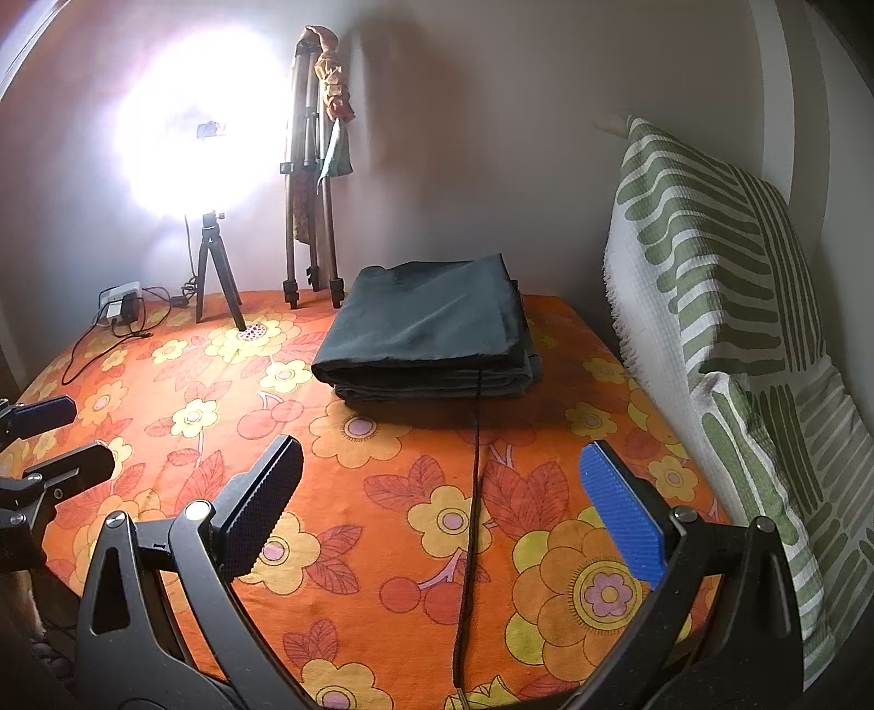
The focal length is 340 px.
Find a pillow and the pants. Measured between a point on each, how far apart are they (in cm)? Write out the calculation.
Pillow: at (726, 305), depth ≈ 35.5 cm
Pants: at (429, 332), depth ≈ 38.1 cm
Gap in the image plane ≈ 43.3 cm
Depth gap = 38.1 - 35.5 = 2.6 cm
Total distance = √(gap in the image plane² + depth gap²) = √(43.3² + 2.6²) = 43.4 cm
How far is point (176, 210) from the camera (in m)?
0.507
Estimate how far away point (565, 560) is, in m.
0.212
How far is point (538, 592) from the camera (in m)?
0.190
